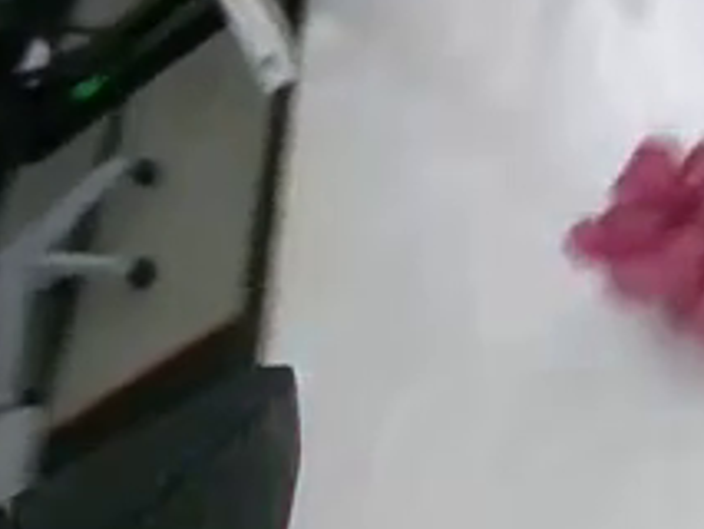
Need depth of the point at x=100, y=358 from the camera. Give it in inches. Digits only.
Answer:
98.5
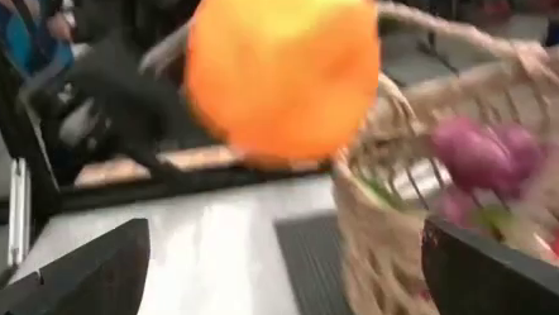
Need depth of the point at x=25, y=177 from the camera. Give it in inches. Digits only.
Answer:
23.0
